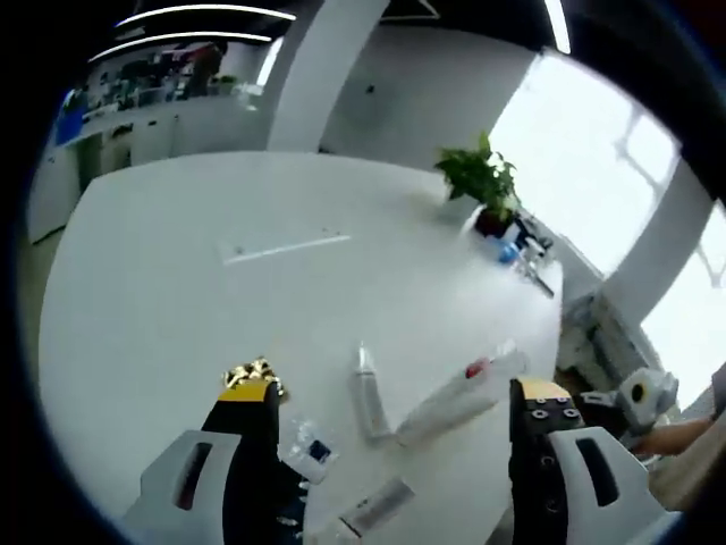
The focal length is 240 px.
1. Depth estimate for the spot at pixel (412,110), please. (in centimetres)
218.6 cm.
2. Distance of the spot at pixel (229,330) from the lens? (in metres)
I'd say 0.261 m.
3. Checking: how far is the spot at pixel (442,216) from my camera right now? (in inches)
That's 35.8 in.
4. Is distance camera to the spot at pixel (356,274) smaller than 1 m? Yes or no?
Yes.
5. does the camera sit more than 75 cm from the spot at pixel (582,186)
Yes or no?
Yes.
